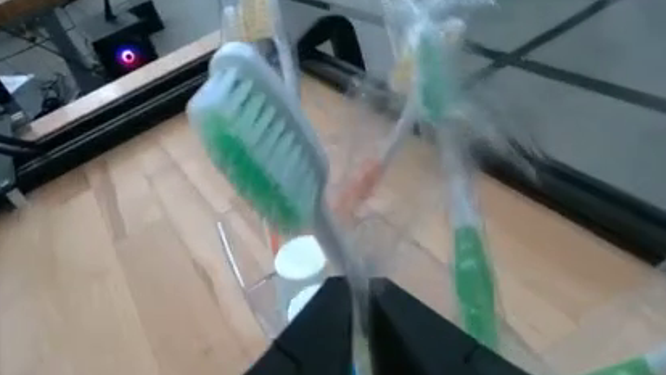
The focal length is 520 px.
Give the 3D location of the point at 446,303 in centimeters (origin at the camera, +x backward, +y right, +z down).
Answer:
(-27.7, 6.0, 6.2)

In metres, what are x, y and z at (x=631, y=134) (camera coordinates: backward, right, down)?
(-1.644, 0.920, -0.162)

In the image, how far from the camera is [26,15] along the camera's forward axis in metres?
1.53

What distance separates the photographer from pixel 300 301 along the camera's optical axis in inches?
7.18

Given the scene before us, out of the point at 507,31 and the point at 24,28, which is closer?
the point at 24,28

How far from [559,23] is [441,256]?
233.0 centimetres

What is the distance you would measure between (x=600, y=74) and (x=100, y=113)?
1.86 meters

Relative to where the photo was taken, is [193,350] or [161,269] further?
[161,269]

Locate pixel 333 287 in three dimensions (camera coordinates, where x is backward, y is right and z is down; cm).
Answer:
(-9.7, 0.0, 1.9)

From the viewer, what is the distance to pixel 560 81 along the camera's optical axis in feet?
6.46

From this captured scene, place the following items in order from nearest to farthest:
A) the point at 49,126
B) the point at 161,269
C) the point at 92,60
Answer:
the point at 161,269, the point at 49,126, the point at 92,60

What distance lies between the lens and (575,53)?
208.4 centimetres

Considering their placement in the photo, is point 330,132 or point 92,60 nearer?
point 330,132

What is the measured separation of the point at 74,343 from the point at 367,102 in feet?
0.97

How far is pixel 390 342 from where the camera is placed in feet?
0.28

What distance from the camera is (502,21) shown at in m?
2.48

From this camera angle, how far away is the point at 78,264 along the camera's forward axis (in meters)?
0.39

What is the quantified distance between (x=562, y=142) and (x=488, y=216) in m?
1.52

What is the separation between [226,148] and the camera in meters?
0.09

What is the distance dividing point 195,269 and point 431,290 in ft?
0.54

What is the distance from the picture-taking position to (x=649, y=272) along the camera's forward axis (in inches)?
10.28

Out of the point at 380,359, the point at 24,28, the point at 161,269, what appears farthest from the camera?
the point at 24,28

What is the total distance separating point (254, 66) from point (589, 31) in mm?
2436
